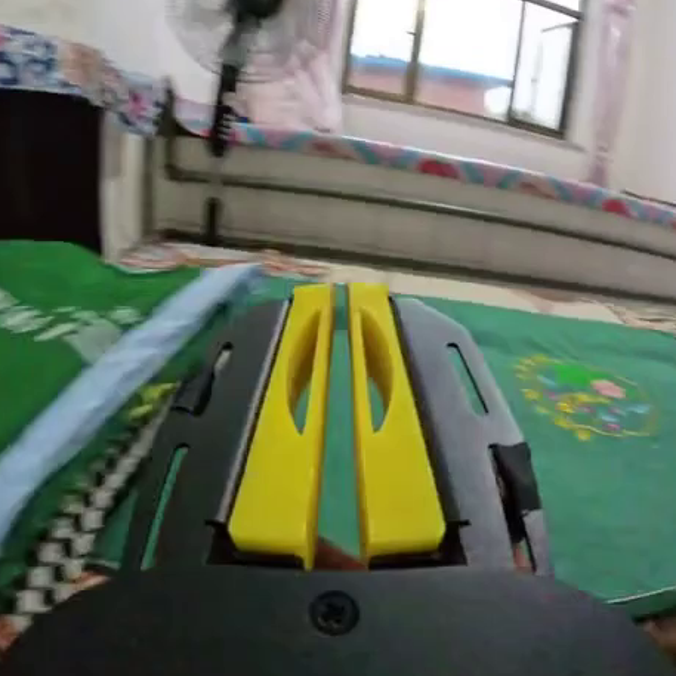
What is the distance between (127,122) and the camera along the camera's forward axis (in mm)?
1518

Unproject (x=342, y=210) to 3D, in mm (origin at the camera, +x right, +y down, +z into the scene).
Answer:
(18, -579, 1834)

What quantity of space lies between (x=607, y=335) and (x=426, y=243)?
0.98m

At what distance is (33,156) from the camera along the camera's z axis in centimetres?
100.9

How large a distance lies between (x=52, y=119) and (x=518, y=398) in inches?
61.68

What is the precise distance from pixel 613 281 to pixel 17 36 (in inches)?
106.89

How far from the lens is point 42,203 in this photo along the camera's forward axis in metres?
1.10

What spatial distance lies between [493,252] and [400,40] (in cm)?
275.2

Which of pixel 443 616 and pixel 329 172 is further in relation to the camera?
pixel 329 172

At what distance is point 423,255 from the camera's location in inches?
75.04

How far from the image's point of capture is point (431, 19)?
10.335 feet

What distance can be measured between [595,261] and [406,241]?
3.283 ft

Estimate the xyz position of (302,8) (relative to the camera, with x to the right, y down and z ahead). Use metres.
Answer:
(-0.146, -1.250, 1.269)

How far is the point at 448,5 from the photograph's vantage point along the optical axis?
3064 mm

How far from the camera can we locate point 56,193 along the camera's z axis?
3.788 ft

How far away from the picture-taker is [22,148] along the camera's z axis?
3.149 feet

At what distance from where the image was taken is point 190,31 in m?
1.27

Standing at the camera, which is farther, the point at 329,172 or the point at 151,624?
the point at 329,172

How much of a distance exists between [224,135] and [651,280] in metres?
2.29

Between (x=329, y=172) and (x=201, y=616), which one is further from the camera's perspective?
(x=329, y=172)

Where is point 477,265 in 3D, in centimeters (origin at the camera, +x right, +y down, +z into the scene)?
(66.8, -34.2, 190.4)
